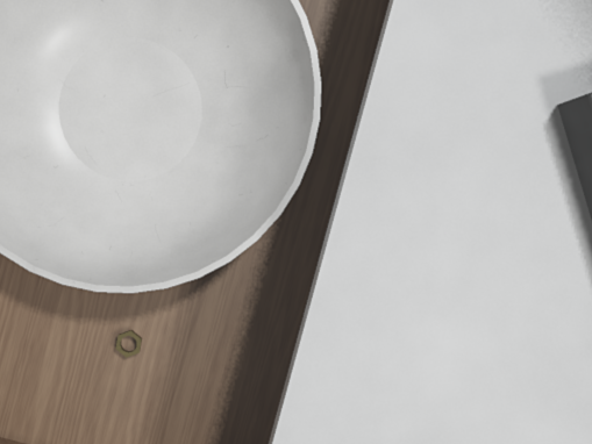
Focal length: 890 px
ok so the point at column 55, row 312 and the point at column 468, row 408, which one is further away from the camera in this shot -> point at column 55, row 312
How far is the bowl at column 119, row 98 from where the picture was taken? I need it in cm. Number only. -> 47.4
Roughly how much farther back than the point at column 516, row 316 is the nut at column 125, row 351? I need it in cm. Number only. -> 8.6
Of the point at column 145, row 224 and the point at column 479, row 276, which has the smaller depth? -> point at column 479, row 276
In this image, is the point at column 92, row 436 over 80 cm away from the camera? -> No.
camera to the point at column 277, row 367 distance pls
I need it in cm. Number only. -> 48.5
How much distance lies between the point at column 277, row 367 and the bowl at column 119, row 98, point to point? I need it in cm. Number only. -> 17.0
What's the length of the vector from the nut at column 125, row 351 to the point at column 516, row 316? I need it in cm. Number only. -> 20.7
